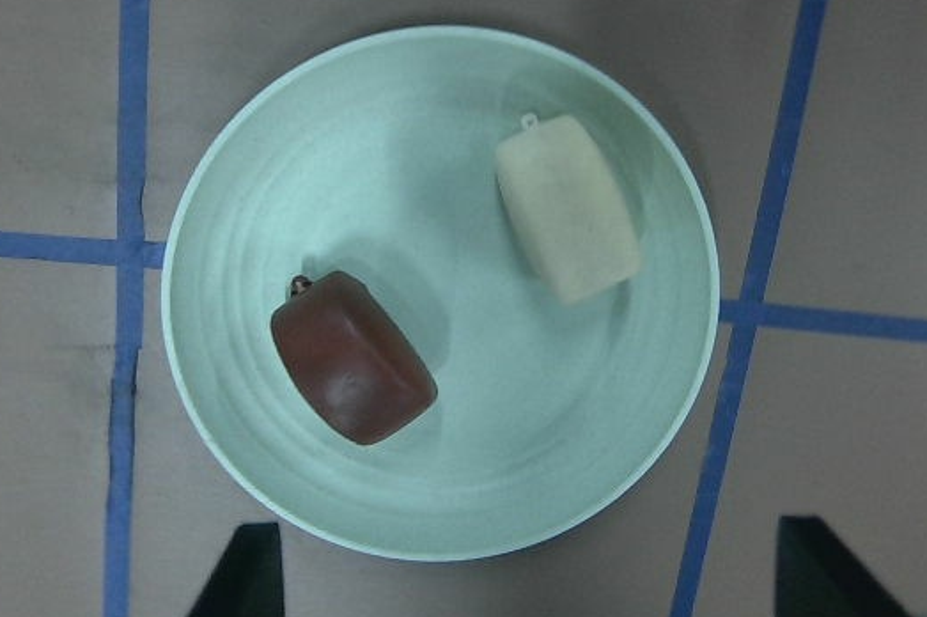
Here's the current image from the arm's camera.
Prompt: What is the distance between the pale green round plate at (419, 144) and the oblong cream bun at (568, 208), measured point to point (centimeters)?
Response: 6.2 cm.

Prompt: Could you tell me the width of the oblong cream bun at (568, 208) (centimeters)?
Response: 4.0 cm.

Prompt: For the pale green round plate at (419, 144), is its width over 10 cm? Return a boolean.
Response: True

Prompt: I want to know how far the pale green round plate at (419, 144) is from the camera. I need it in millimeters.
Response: 304 mm.

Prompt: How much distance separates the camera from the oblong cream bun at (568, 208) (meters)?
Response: 0.281 m.

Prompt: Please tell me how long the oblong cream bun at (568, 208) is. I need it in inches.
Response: 2.7 in.

